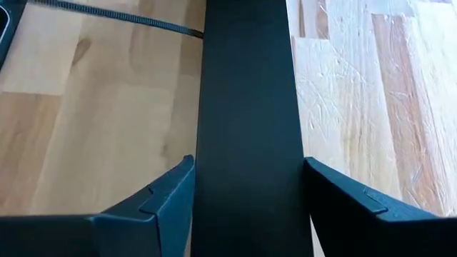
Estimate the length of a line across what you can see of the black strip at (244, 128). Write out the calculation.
Real size ≈ 4.6 cm
Endpoints: (198, 128), (300, 128)
Size in the image = 300 − 198 = 102 px
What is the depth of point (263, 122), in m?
0.106
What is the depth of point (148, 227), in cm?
5.3
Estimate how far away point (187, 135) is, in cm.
17.8
